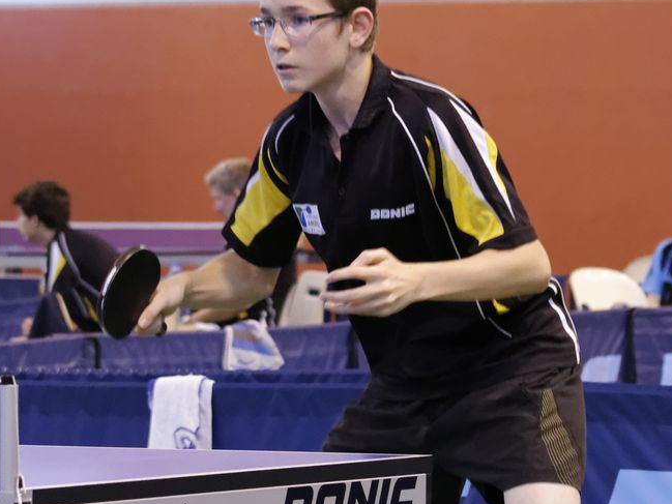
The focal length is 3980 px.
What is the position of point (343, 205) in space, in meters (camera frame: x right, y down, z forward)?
(0.01, -0.08, 7.05)

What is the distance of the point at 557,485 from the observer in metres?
6.92

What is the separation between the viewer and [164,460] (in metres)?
6.47

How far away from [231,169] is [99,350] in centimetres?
207

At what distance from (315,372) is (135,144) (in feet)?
71.0

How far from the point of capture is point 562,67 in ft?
105

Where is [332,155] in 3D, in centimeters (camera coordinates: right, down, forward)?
(-1, -17, 719)

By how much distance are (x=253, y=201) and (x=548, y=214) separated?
2462cm

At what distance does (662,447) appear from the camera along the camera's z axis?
11681 mm

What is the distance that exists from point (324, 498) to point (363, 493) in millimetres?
183

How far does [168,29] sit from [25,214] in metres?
15.4

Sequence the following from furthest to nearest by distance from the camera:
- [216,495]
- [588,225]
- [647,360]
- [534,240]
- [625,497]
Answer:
1. [588,225]
2. [647,360]
3. [625,497]
4. [534,240]
5. [216,495]

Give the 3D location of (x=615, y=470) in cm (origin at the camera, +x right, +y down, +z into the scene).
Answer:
(83, 65, 1178)

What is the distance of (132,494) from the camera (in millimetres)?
5554

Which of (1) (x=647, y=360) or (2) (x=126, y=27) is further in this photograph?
(2) (x=126, y=27)

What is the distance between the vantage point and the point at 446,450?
7049 millimetres

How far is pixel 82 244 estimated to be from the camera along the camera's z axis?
17.7 m

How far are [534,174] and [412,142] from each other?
25297mm

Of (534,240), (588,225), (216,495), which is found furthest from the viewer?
(588,225)

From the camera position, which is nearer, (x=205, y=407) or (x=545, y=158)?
(x=205, y=407)

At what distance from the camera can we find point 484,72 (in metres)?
32.2

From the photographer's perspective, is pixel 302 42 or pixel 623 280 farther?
pixel 623 280

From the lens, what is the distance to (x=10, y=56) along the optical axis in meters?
34.7
